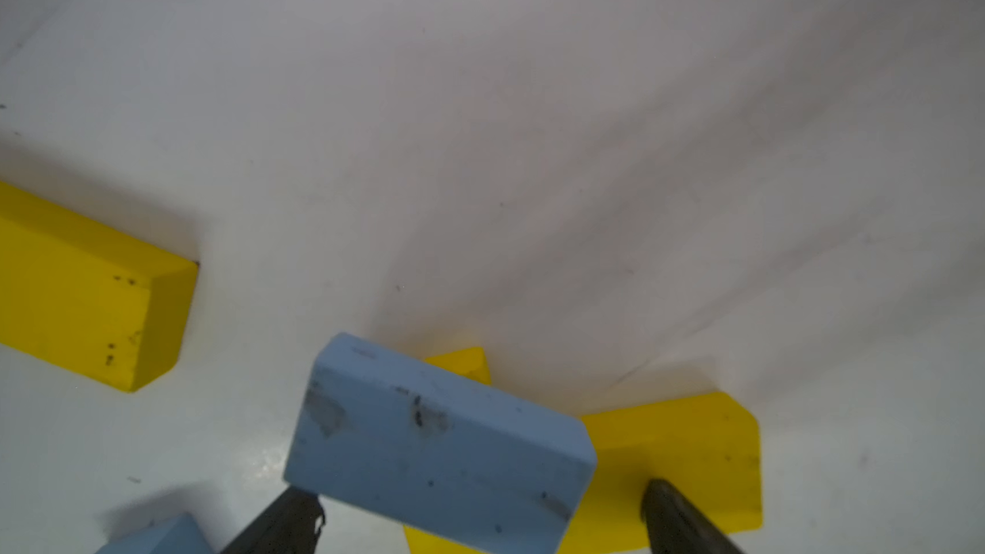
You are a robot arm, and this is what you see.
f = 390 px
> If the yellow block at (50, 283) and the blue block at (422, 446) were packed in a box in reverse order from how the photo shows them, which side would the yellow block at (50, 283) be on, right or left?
right
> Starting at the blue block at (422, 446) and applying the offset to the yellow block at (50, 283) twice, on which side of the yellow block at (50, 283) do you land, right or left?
left
